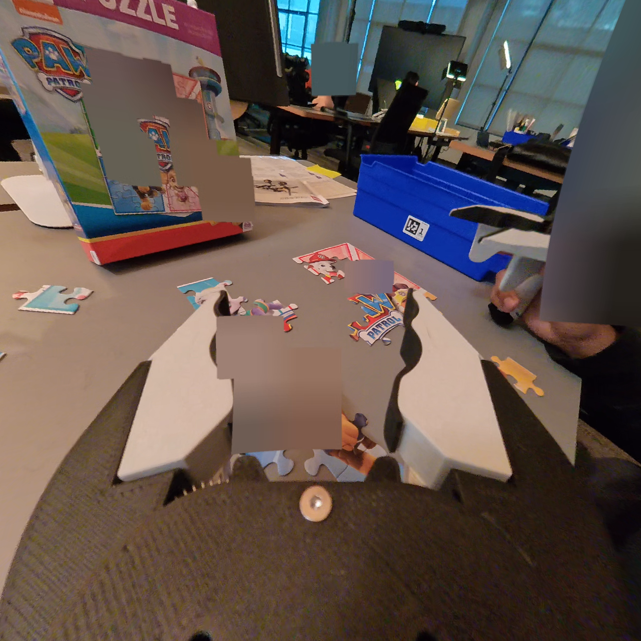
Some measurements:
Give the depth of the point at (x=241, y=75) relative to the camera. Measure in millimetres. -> 359 mm
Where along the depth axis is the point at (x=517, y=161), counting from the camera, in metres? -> 1.300 m
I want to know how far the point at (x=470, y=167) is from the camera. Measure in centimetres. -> 165.1 cm
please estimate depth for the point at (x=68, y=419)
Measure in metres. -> 0.165 m
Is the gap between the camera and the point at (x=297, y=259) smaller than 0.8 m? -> Yes
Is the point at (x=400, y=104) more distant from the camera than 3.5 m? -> No
